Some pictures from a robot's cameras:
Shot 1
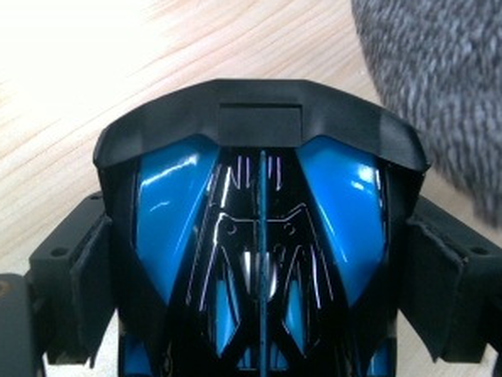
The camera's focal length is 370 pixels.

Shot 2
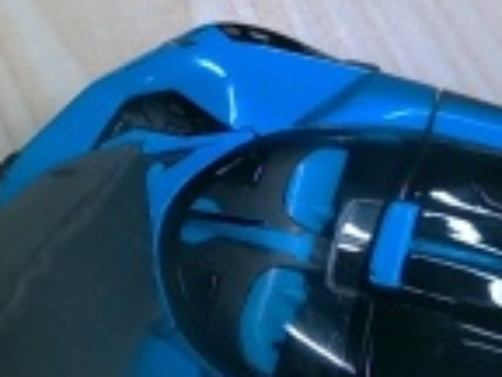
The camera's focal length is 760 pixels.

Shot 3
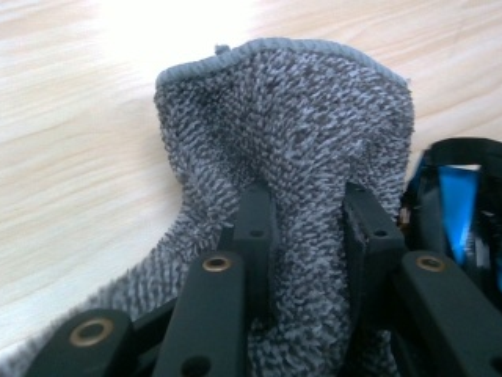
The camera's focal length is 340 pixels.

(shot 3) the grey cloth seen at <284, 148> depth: 0.082 m
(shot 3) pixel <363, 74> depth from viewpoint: 0.086 m
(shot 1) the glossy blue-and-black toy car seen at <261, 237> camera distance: 0.073 m
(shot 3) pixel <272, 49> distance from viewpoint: 0.084 m
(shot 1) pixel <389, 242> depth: 0.076 m
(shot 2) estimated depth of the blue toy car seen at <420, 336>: 0.090 m
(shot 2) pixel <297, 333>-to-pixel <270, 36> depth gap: 0.021 m
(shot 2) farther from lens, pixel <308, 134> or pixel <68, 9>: pixel <68, 9>
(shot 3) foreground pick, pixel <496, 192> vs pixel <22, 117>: pixel <496, 192>
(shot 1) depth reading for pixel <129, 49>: 0.221 m
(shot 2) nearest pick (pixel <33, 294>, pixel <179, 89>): pixel <33, 294>
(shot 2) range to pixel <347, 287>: 0.095 m
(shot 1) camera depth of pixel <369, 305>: 0.077 m
